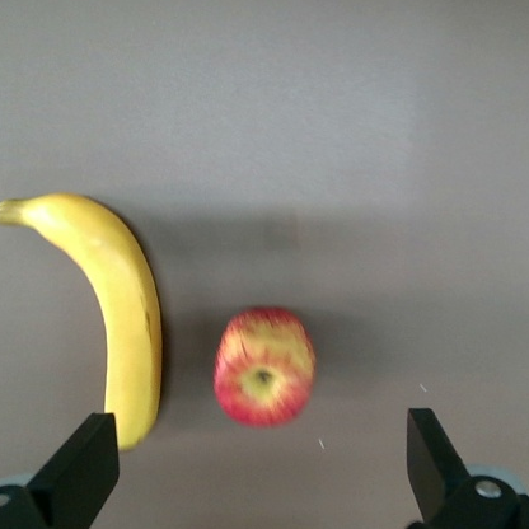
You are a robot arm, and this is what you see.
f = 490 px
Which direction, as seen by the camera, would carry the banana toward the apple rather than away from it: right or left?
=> right
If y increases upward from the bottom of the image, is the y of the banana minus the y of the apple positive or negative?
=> positive
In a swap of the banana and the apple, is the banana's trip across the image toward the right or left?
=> right
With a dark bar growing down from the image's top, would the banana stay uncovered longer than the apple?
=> no
